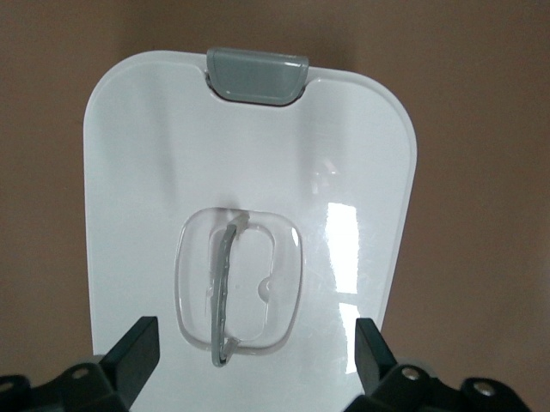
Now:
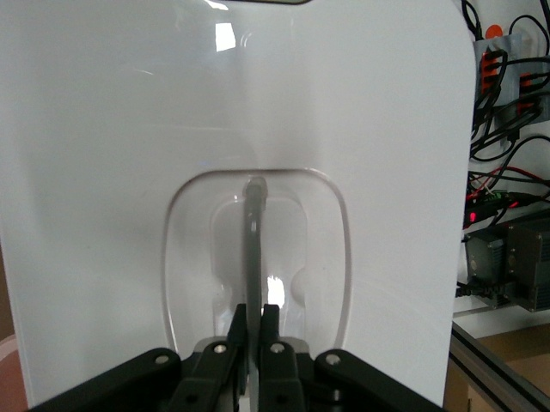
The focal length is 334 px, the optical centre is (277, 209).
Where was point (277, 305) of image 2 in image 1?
moved
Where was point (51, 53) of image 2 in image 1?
out of view
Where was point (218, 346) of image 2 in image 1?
on the gripper
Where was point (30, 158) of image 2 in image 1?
out of view
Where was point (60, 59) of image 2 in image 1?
out of view
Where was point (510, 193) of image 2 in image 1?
out of view
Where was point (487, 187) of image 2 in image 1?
out of view
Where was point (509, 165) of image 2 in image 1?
out of view
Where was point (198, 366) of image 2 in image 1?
on the gripper
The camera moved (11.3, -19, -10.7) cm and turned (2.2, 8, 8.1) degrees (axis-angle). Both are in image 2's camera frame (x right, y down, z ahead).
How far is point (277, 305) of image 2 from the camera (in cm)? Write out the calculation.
Match in image 1: it moved, so can't triangulate
Depth ≈ 16.1 cm
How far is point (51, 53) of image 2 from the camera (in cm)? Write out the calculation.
Match in image 1: out of view, so can't triangulate
Depth ≈ 13.2 cm
